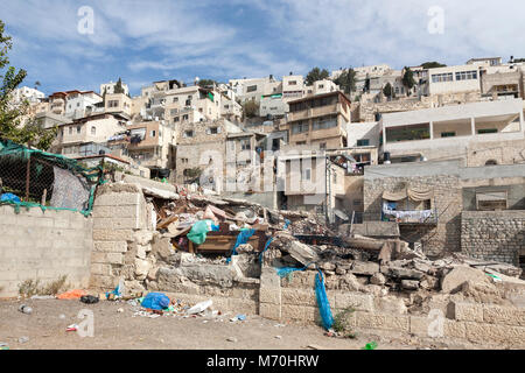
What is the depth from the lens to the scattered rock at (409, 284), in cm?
641.0
